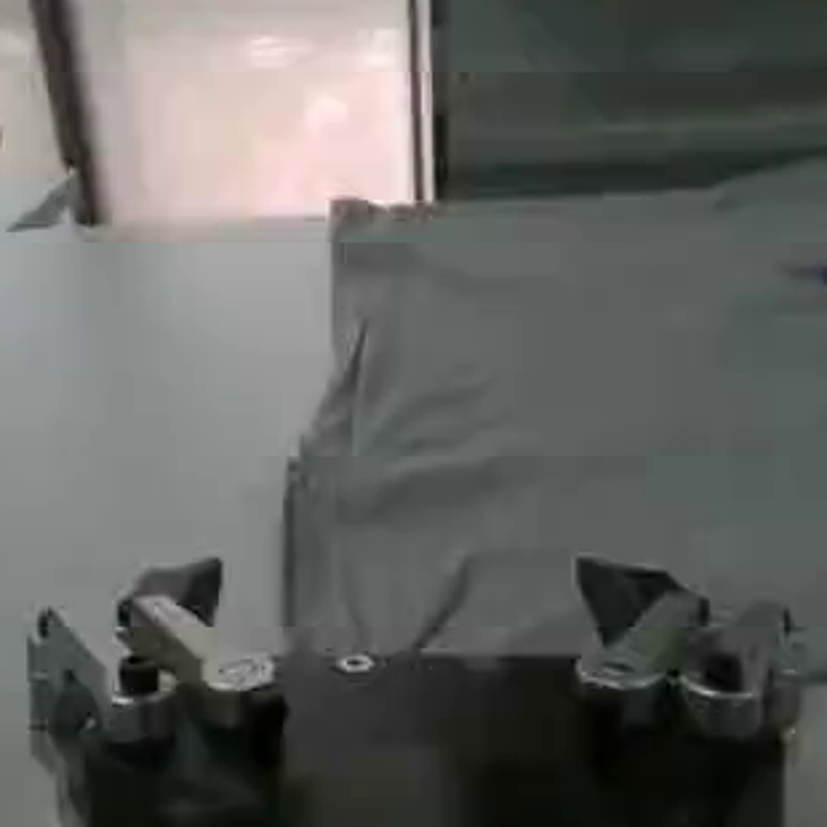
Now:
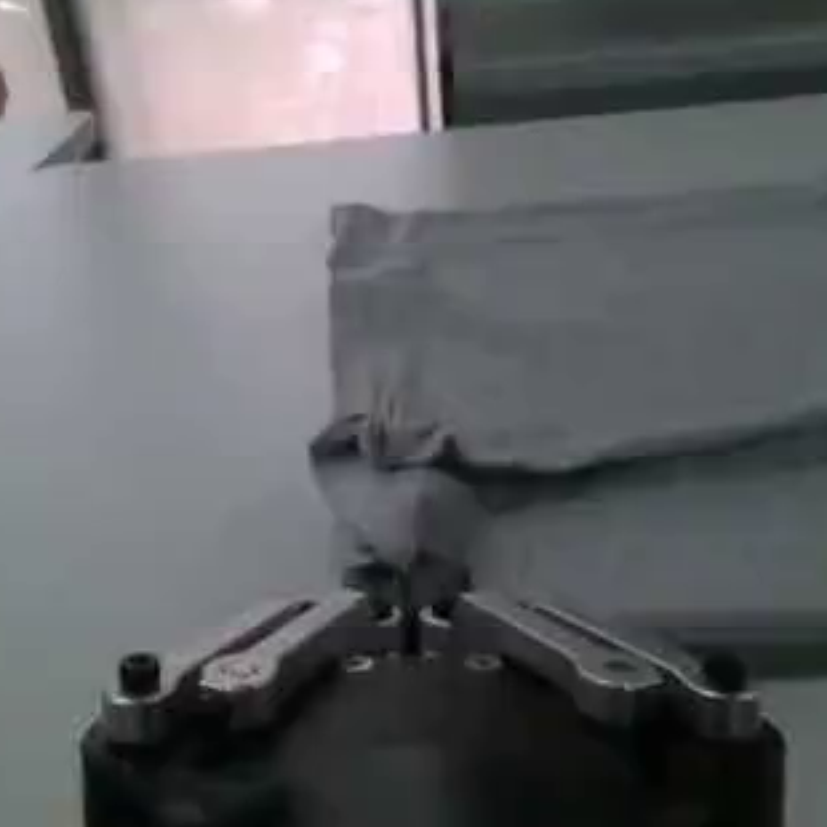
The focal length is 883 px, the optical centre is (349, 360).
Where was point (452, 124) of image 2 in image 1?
[446, 192]
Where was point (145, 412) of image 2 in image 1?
[91, 529]
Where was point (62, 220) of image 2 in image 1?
[31, 291]
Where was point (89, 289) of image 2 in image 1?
[48, 374]
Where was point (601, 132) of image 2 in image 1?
[598, 218]
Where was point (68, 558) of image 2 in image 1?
out of view
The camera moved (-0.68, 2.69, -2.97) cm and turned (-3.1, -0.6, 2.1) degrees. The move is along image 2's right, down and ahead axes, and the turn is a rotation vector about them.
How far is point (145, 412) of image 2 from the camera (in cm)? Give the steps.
In image 1: (91, 529)
Lens distortion: small
Corrected for the turn = (91, 529) rotated by (3.1, 0.6, -2.1) degrees = (109, 489)
Disparity in y = 489 - 412 = 77 px
Pixels from centre = 489 - 360 = 129 px
Depth = (focal length · move down - pixels from centre · move ahead) / disparity = (883 · 2.69 - 129 · (-2.97)) / 77 = (2375.27 - (-383.13)) / 77 = 2758.4 / 77 = 35.8 cm
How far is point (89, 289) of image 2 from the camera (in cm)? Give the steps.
In image 1: (48, 374)
Lens distortion: small
Corrected for the turn = (48, 374) rotated by (3.1, 0.6, -2.1) degrees = (58, 337)
Disparity in y = 337 - 289 = 48 px
Pixels from centre = 337 - 360 = -23 px
Depth = (focal length · move down - pixels from centre · move ahead) / disparity = (883 · 2.69 - (-23) · (-2.97)) / 48 = (2375.27 - 68.31) / 48 = 2306.96 / 48 = 48.1 cm
